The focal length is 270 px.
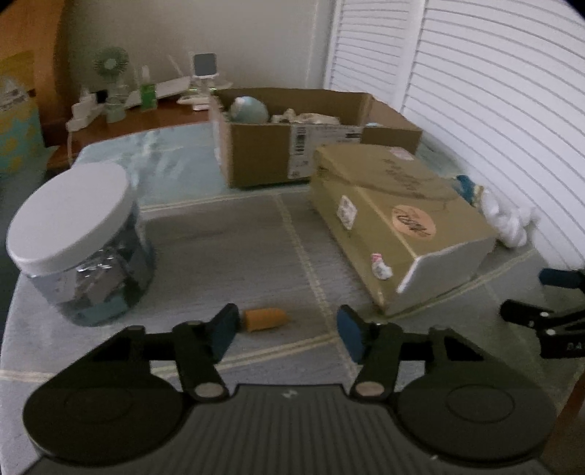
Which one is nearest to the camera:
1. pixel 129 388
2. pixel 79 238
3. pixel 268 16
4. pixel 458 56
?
pixel 129 388

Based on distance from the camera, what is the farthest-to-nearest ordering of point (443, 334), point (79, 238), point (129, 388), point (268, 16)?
1. point (268, 16)
2. point (79, 238)
3. point (443, 334)
4. point (129, 388)

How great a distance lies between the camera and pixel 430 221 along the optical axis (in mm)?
150

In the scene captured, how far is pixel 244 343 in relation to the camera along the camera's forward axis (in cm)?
15.2

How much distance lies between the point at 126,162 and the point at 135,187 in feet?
0.237

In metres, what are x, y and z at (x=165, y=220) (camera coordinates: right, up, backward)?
(-0.107, 0.022, -0.220)

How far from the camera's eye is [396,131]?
256 mm

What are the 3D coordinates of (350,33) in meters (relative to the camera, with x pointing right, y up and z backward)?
(0.184, 0.640, -0.616)

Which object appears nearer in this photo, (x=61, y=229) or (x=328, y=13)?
(x=61, y=229)

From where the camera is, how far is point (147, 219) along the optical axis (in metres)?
0.220

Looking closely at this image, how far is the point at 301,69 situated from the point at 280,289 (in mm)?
912

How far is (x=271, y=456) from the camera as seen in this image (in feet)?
0.131

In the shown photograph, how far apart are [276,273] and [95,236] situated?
122 millimetres

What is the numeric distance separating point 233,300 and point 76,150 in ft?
1.845

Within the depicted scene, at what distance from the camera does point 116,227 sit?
127 millimetres

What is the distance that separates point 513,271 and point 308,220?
222mm

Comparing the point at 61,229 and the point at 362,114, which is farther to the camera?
the point at 362,114

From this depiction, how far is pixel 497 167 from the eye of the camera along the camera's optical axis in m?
0.302

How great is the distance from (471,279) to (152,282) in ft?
0.847

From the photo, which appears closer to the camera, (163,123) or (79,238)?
(79,238)

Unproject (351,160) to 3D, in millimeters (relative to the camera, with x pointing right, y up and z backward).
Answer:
(47, 65, -196)

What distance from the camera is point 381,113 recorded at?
328 millimetres

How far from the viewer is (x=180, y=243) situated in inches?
8.01
